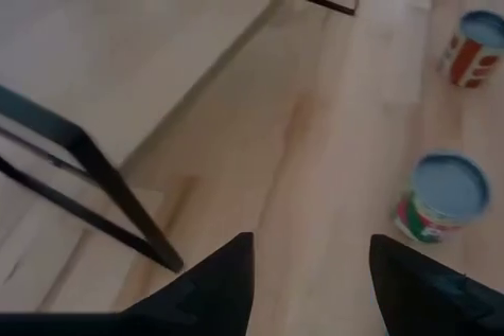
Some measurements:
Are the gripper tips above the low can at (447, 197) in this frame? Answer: No
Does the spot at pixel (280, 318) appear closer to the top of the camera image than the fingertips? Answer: No
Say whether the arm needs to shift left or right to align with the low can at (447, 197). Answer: Right
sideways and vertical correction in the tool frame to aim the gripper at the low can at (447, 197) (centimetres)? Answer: 11.8cm right, 4.1cm down
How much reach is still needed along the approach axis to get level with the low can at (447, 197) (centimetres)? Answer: 16.3cm
